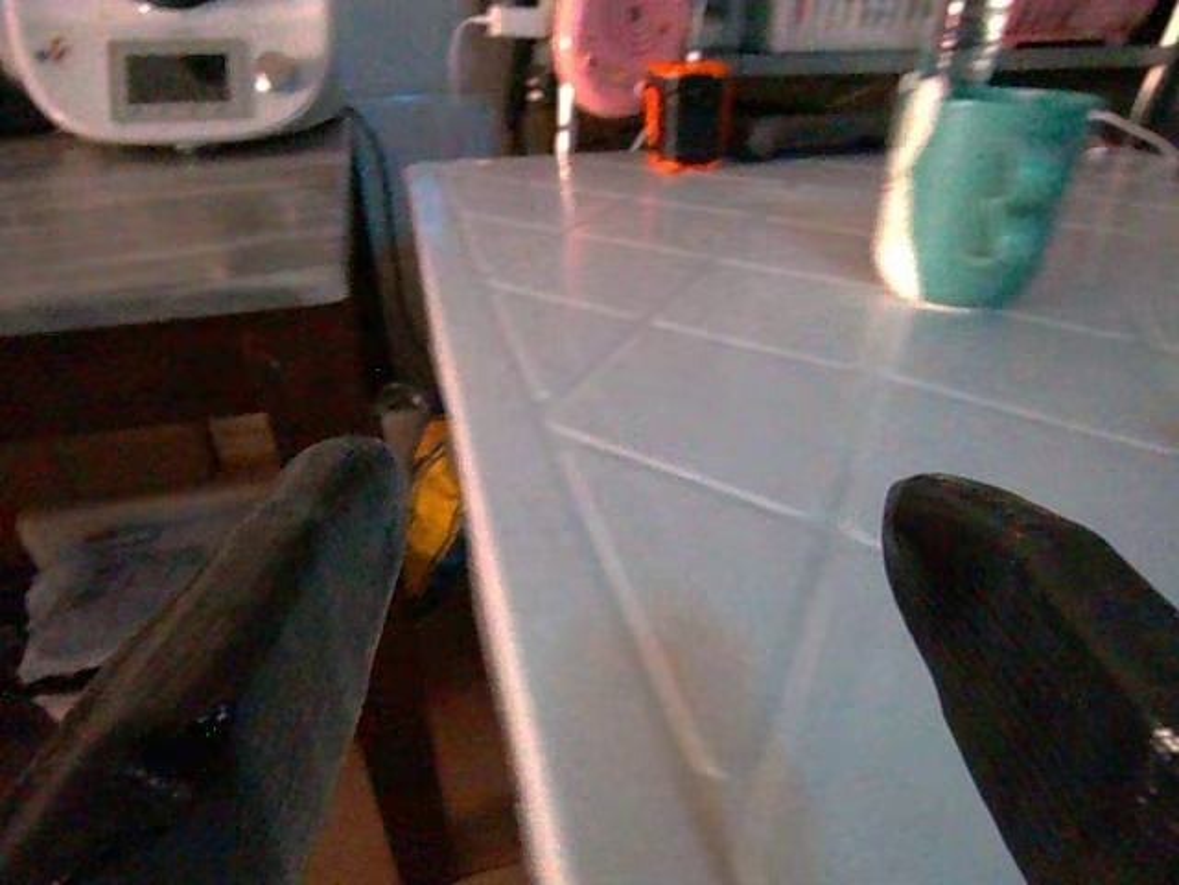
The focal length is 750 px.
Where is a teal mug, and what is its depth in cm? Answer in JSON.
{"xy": [984, 157], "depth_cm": 31.6}
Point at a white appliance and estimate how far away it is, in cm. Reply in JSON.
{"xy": [129, 72], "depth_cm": 68.5}
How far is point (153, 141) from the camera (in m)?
0.683
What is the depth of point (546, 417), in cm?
27.1
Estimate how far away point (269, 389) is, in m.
0.458
